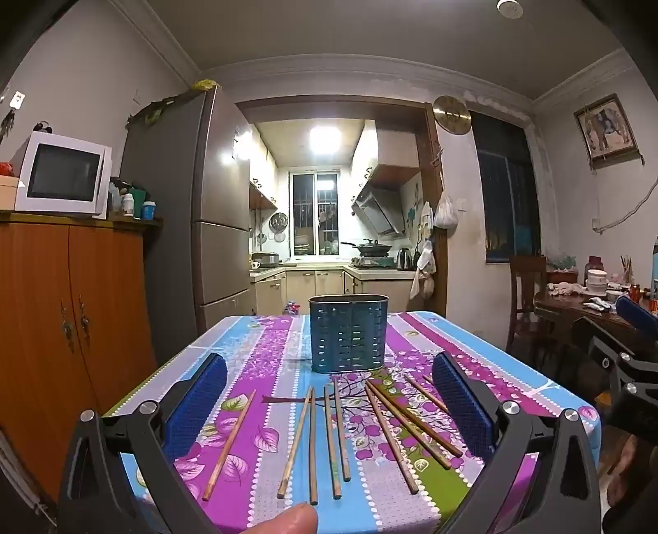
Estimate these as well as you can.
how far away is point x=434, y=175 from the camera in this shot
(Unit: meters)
1.609 meters
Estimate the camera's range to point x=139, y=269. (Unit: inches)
32.9 inches
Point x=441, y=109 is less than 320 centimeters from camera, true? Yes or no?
Yes
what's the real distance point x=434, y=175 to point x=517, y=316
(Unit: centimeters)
132.8 centimeters
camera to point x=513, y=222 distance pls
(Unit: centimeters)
172.6 centimeters
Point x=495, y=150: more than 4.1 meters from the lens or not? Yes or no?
No
